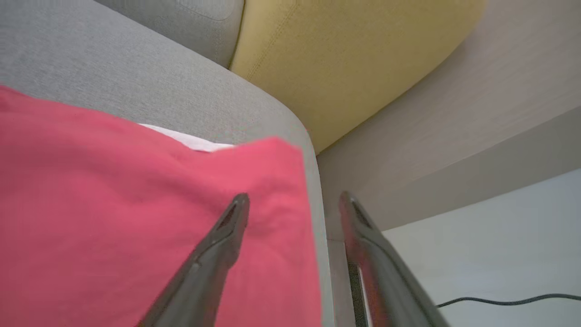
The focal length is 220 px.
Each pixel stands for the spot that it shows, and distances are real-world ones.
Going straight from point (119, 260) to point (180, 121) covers 154mm.
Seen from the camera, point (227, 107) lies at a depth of 299mm.
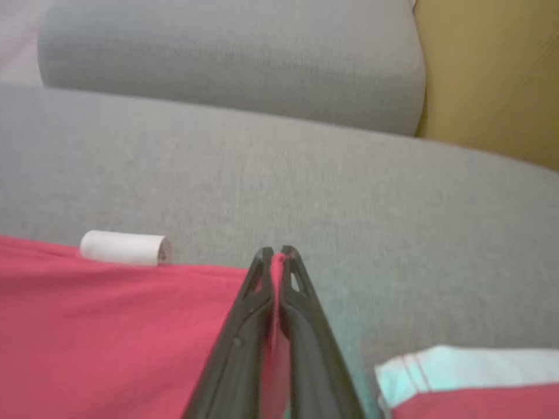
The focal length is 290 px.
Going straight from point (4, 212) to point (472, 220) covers 295mm.
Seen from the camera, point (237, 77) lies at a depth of 375mm.
